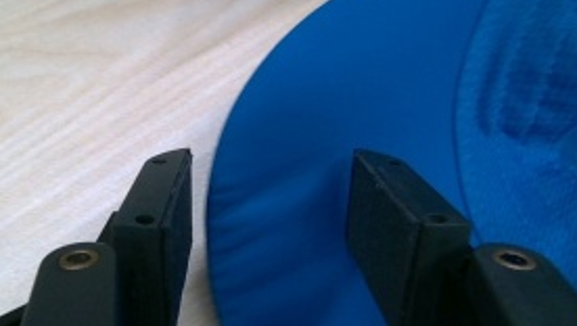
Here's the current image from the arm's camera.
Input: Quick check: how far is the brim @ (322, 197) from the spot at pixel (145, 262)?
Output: ~53 mm
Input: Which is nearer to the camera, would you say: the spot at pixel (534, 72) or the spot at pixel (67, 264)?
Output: the spot at pixel (67, 264)
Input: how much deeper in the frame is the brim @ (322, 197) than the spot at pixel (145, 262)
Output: ~41 mm
